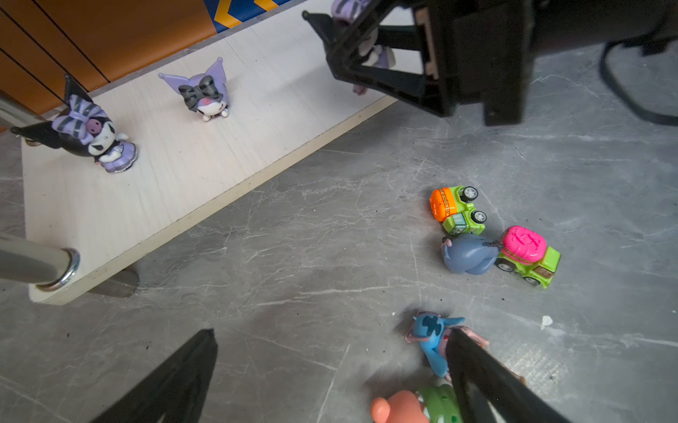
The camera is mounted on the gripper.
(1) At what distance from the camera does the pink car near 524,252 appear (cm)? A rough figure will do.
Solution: The camera is 20 cm from the pink car near 524,252.
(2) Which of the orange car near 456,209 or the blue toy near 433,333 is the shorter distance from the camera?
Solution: Going with the blue toy.
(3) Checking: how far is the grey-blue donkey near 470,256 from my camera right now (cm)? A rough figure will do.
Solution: I'd say 20 cm.
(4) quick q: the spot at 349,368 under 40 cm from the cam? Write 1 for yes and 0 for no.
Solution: 1
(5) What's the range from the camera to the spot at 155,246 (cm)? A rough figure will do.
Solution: Its depth is about 20 cm.
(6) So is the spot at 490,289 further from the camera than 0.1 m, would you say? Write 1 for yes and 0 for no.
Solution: 1
